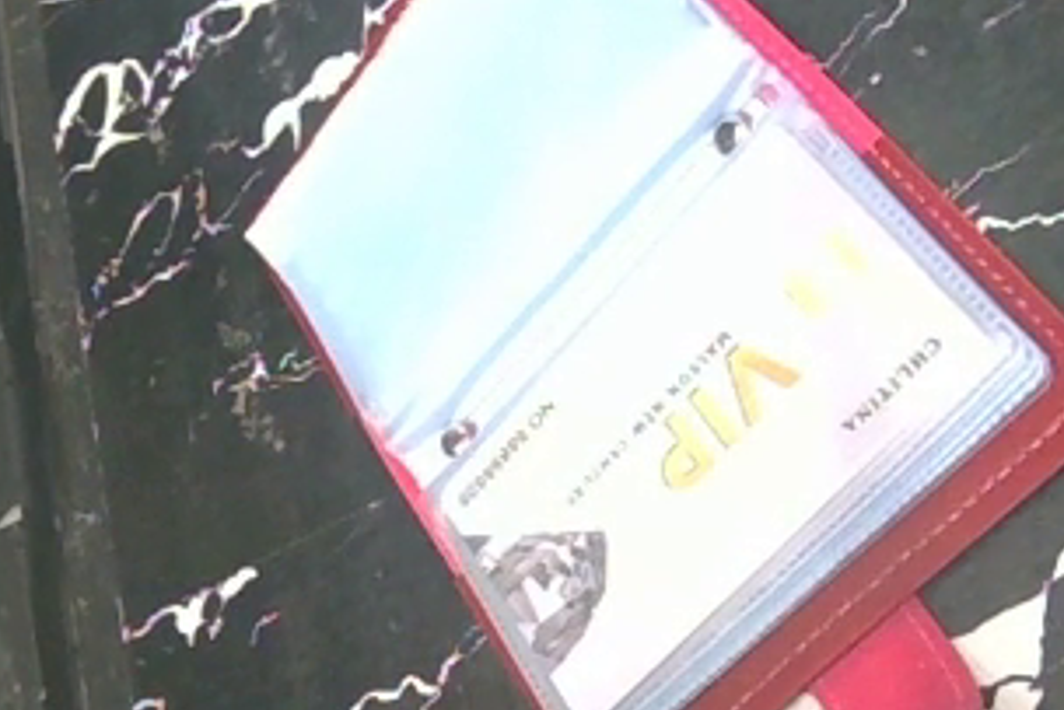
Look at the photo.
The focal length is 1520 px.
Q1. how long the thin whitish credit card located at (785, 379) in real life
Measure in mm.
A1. I'd put the thin whitish credit card located at (785, 379) at 86 mm.

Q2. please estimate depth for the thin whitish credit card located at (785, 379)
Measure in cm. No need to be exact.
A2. 23 cm, roughly.

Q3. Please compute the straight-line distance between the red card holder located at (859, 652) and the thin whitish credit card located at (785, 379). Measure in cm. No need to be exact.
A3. About 4 cm.

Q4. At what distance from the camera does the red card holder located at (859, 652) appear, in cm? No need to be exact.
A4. Around 22 cm.

